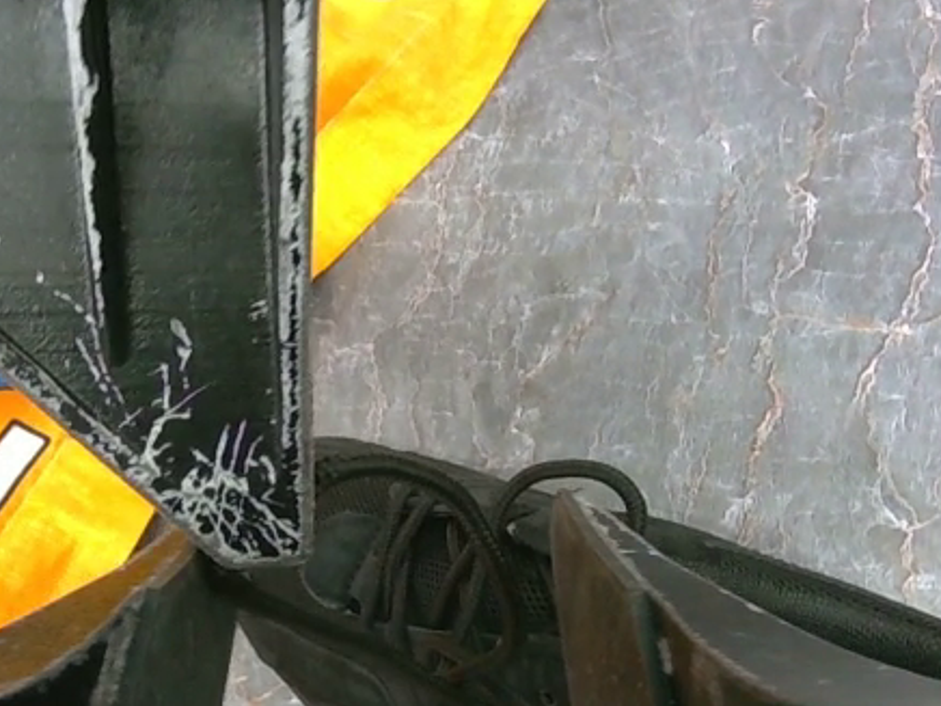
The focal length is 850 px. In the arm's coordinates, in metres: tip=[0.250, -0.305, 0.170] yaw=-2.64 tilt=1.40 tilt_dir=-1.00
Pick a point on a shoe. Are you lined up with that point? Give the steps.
Shoe: pixel (411, 633)
Going straight down, the gripper lands at: (397, 516)
Gap right in the picture ≈ -0.029 m
Gap up in the picture ≈ 0.000 m
Picture right, in the arm's axes = (cos(yaw), sin(yaw)) = (cos(-2.64), sin(-2.64)) = (-0.877, -0.481)
Picture up, in the arm's axes = (-sin(yaw), cos(yaw)) = (0.481, -0.877)
Move = gap right × picture right + gap up × picture up = -0.029 × (-0.877, -0.481) + 0.000 × (0.481, -0.877) = (0.025, 0.014) m
New position = tip + move = (0.250, -0.305) + (0.025, 0.014) = (0.275, -0.291) m
Length of the move = √(0.025² + 0.014²) = 0.029 m
Lined up (within 0.02 m)? 0.029 ≥ 0.02, so no
